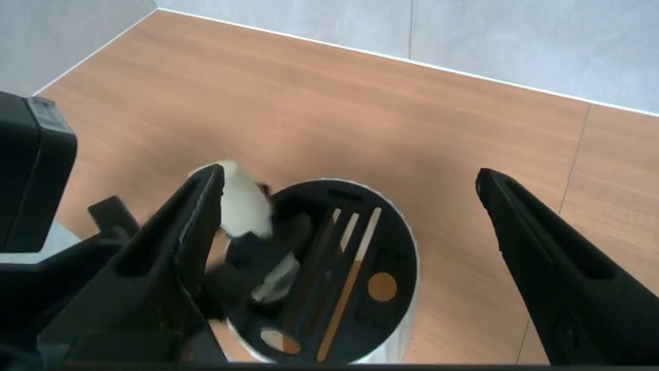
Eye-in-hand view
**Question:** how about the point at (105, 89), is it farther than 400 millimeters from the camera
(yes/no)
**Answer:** yes

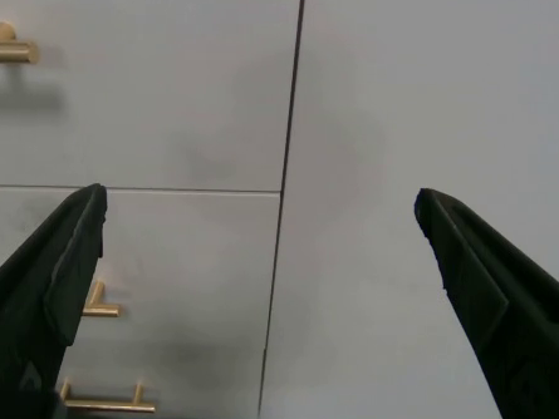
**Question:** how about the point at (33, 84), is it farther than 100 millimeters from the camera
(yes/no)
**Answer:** yes

